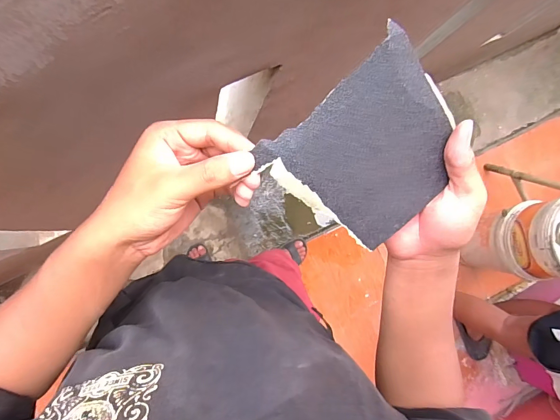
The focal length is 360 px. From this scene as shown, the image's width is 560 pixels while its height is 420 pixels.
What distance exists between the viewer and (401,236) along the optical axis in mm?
330

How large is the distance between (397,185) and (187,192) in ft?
0.537

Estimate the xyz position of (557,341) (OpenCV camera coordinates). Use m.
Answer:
(0.783, 0.377, 1.028)

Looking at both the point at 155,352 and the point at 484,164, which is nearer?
the point at 155,352

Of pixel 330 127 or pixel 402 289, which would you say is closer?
pixel 330 127

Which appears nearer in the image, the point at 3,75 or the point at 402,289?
the point at 3,75

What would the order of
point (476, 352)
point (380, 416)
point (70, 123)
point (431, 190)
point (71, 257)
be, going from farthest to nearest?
1. point (476, 352)
2. point (70, 123)
3. point (431, 190)
4. point (71, 257)
5. point (380, 416)

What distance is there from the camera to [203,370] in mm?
239

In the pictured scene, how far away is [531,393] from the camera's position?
5.471 ft

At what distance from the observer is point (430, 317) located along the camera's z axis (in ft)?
1.194

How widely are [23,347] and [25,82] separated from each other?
0.221 metres

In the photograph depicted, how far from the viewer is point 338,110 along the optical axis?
0.244 meters

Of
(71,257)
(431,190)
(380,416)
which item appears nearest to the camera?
(380,416)

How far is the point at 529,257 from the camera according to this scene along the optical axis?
1307 mm

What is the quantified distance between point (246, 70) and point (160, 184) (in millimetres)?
267

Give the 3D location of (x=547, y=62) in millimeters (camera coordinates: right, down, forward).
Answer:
(1242, -682, 1788)

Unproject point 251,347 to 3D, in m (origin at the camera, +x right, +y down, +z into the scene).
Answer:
(-0.024, 0.113, 0.281)

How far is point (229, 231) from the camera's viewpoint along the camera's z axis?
59.08 inches

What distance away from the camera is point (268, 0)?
330 mm

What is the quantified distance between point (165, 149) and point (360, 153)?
0.141 m

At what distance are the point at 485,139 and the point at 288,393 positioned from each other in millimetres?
1849

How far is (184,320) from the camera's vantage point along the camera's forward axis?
30.7cm

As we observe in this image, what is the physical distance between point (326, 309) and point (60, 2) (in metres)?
1.486
